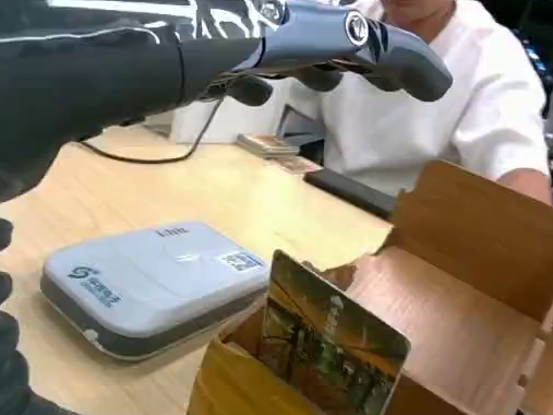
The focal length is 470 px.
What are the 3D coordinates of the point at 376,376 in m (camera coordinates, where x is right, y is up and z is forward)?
(0.032, -0.054, 0.148)

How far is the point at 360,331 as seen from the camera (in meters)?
0.145

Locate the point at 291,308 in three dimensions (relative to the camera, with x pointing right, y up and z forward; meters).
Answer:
(0.006, -0.035, 0.164)

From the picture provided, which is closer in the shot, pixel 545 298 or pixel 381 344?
pixel 381 344

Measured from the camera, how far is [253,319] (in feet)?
0.611

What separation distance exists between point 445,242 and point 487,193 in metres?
0.039

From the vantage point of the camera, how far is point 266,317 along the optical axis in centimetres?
17.6

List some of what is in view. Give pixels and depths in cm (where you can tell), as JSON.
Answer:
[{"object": "sensor", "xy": [149, 282]}, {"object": "card", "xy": [331, 344], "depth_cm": 15.7}]

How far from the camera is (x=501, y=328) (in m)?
0.237

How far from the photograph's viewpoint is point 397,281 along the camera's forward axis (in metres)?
0.262

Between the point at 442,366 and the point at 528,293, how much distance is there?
74 millimetres

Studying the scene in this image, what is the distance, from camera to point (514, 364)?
0.217 metres

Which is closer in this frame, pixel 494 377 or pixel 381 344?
pixel 381 344

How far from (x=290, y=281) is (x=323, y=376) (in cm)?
3.8

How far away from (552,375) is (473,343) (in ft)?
0.128

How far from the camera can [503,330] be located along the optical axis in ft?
0.776

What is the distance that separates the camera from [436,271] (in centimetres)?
27.3

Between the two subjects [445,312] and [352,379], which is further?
[445,312]
